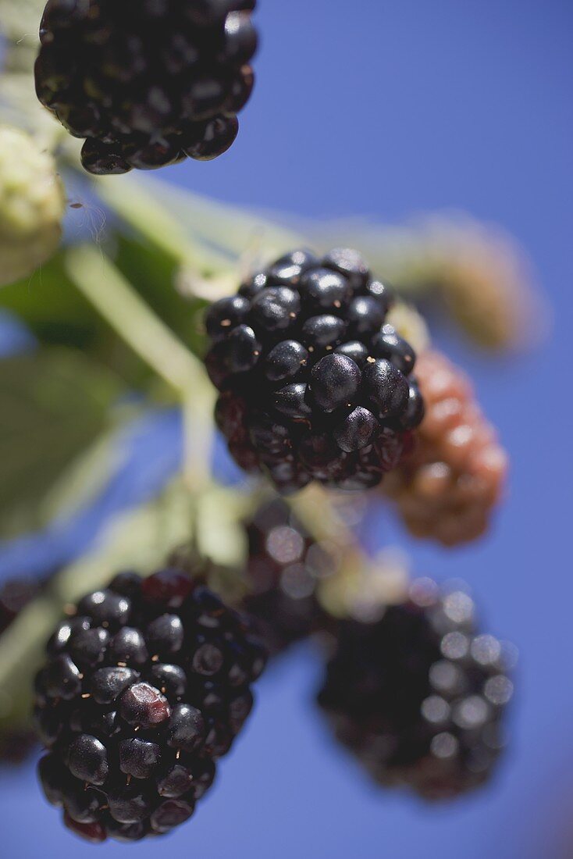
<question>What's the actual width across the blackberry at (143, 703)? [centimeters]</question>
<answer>Approximately 1.8 cm.</answer>
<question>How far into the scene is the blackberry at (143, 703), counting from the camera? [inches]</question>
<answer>Depth: 5.0 in.</answer>
